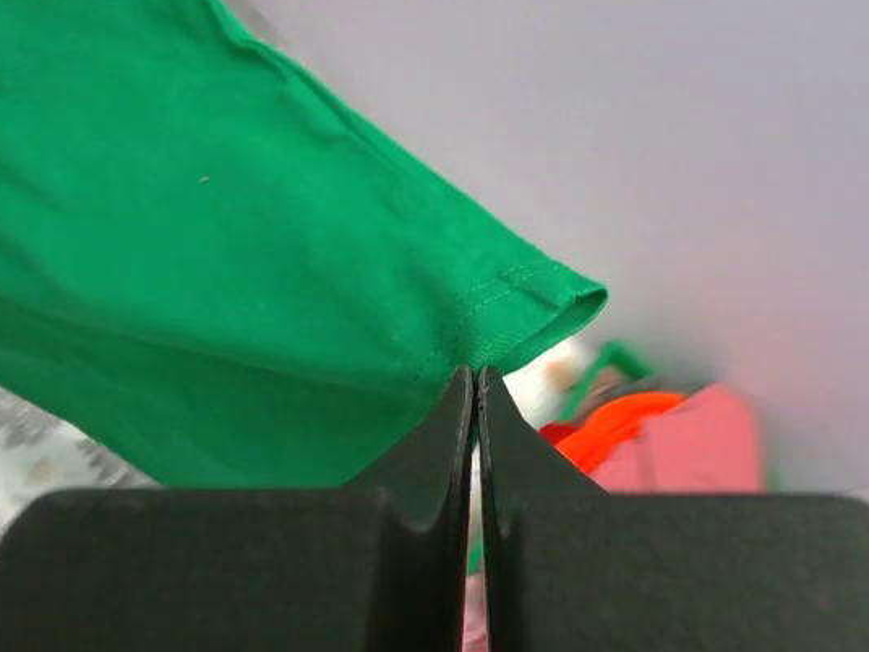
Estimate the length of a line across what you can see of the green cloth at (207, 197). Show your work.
True span ≈ 15.4 cm
Opposite edges: (41, 404), (307, 74)
Span in the image = √((307 - 41)² + (404 - 74)²) = 424 px
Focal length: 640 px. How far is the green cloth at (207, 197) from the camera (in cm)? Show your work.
Depth = focal length · true span / span in the image = 640 · 15.4 / 424 = 23.2 cm
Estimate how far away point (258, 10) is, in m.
0.768
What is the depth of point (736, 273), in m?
0.590
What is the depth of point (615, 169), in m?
0.601
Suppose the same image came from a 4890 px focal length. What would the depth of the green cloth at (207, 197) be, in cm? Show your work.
Depth = focal length · true span / span in the image = 4890 · 15.4 / 424 = 177.6 cm
